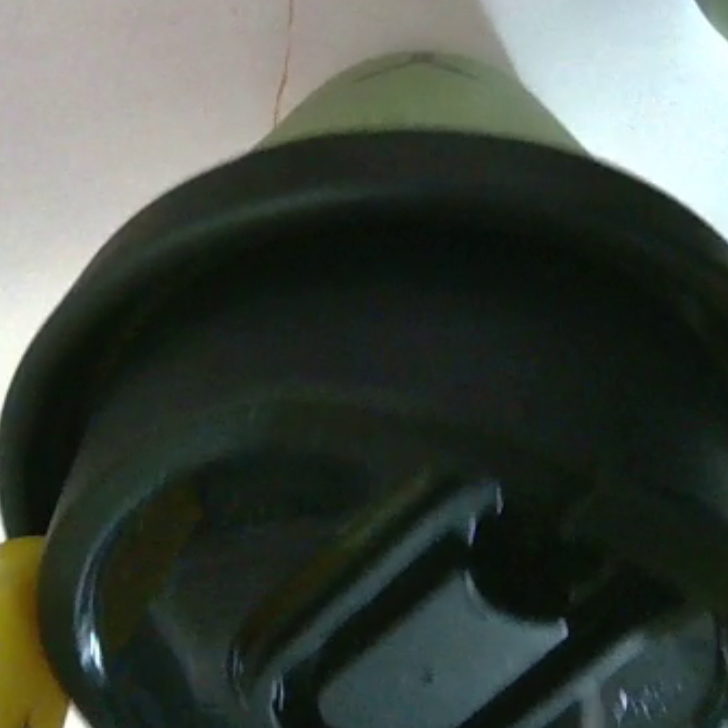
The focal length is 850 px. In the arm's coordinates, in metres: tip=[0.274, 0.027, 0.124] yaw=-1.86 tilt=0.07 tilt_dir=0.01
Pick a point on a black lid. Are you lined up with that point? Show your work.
Black lid: pixel (418, 446)
Where the gripper would land: (409, 582)
Gap right in the picture ≈ 0.000 m
Gap up in the picture ≈ 0.030 m
Picture right, in the arm's axes = (cos(yaw), sin(yaw)) = (cos(-1.86), sin(-1.86)) = (-0.285, -0.958)
Picture up, in the arm's axes = (-sin(yaw), cos(yaw)) = (0.958, -0.285)
Move = gap right × picture right + gap up × picture up = 0.000 × (-0.285, -0.958) + 0.030 × (0.958, -0.285) = (0.029, -0.009) m
Target = tip + move = (0.274, 0.027) + (0.029, -0.009) = (0.303, 0.018) m
Distance to move = √(0.029² + (-0.009)²) = 0.030 m
Lined up (within 0.02 m)? 0.030 ≥ 0.02, so no
